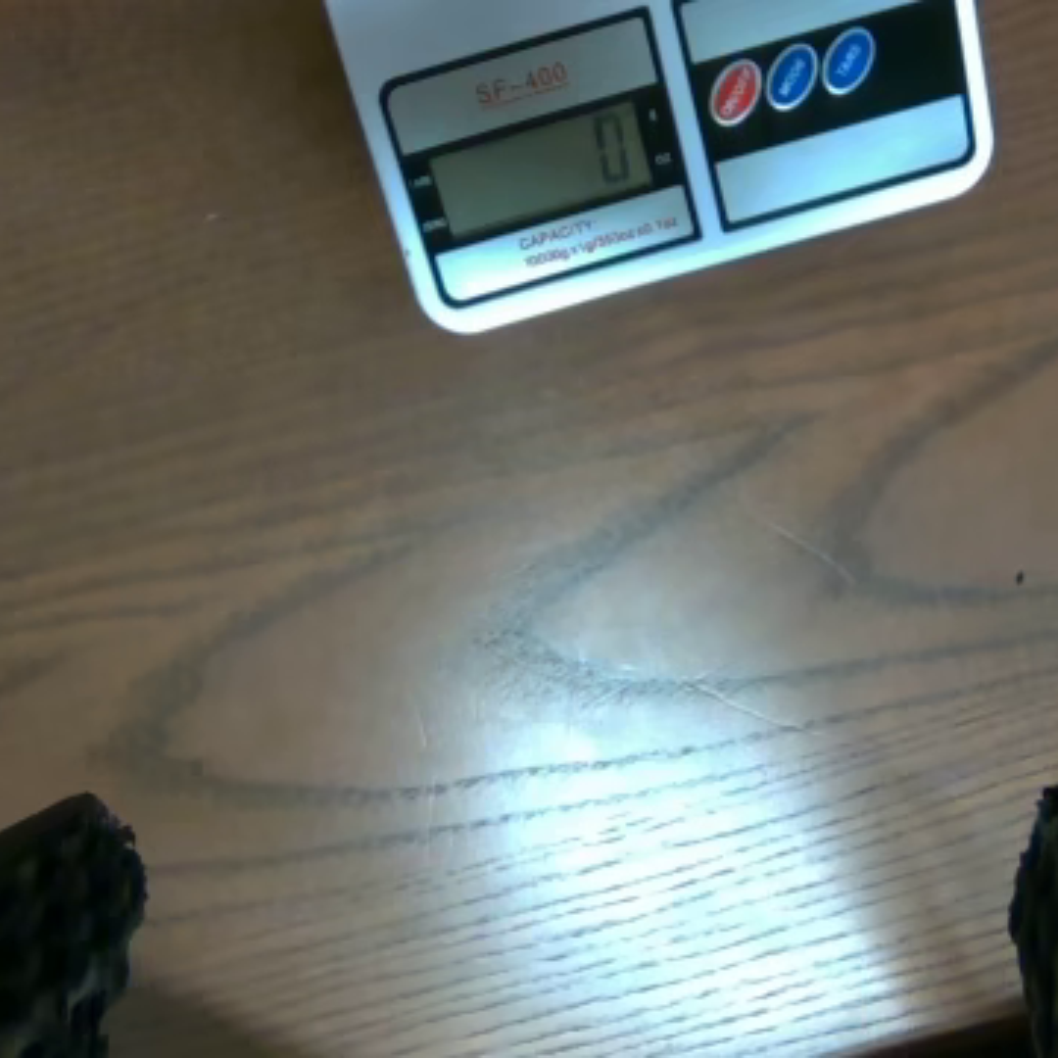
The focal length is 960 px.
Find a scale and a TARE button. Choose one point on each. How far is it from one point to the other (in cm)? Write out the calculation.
Scale: pixel (621, 142), depth ≈ 23.3 cm
TARE button: pixel (797, 63), depth ≈ 23.1 cm
Offset in the image plane ≈ 4.7 cm
Depth offset = 23.3 − 23.1 = 0.2 cm
Straight-line distance = √(offset in the image plane² + depth offset²) = √(4.7² + 0.2²) = 4.7 cm
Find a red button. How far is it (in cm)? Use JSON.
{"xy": [739, 83], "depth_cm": 23.2}
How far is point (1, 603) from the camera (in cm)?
26.4
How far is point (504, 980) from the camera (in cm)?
28.7
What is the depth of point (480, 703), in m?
0.273
